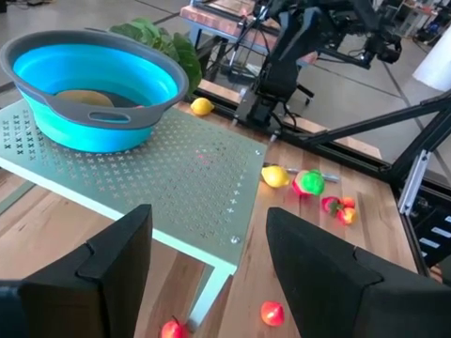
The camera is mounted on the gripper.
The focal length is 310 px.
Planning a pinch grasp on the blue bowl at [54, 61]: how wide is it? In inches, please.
6.5 in.
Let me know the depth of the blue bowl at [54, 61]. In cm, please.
38.2 cm.
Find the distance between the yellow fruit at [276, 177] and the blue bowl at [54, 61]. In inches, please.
17.4 in.
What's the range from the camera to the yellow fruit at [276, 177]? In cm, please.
60.5 cm.
